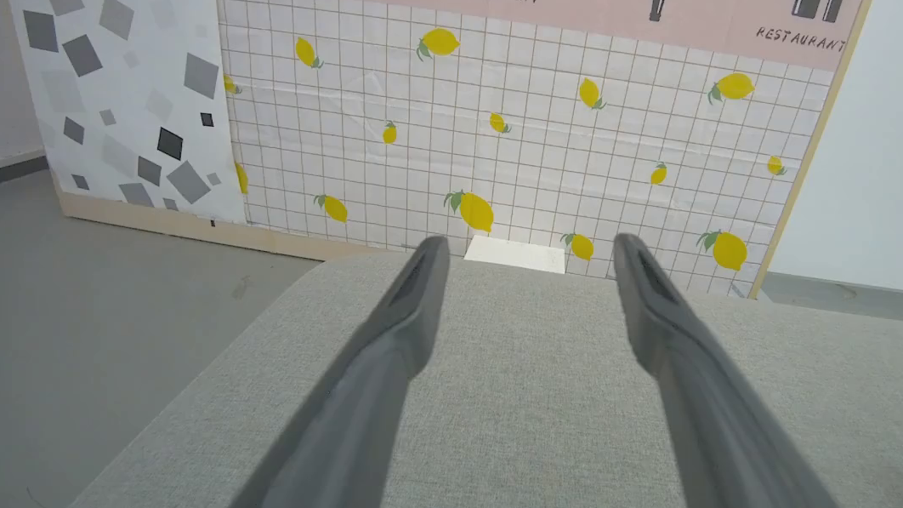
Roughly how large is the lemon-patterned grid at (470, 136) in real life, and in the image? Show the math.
Physical size ~ 126.6 cm
Opposite edges: (228, 104), (793, 181)
Size in pixels = sqrt((793 - 228)**2 + (181 - 104)**2) = 570 px
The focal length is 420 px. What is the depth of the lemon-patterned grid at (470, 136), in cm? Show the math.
Distance = focal length * physical size / size in pixels = 420 * 126.6 / 570 = 93.3 cm
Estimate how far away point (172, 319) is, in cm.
87.7
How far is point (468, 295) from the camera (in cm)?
42.0
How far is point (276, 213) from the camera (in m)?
1.049
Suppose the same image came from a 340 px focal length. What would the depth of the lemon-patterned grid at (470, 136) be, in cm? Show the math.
Distance = focal length * physical size / size in pixels = 340 * 126.6 / 570 = 75.5 cm
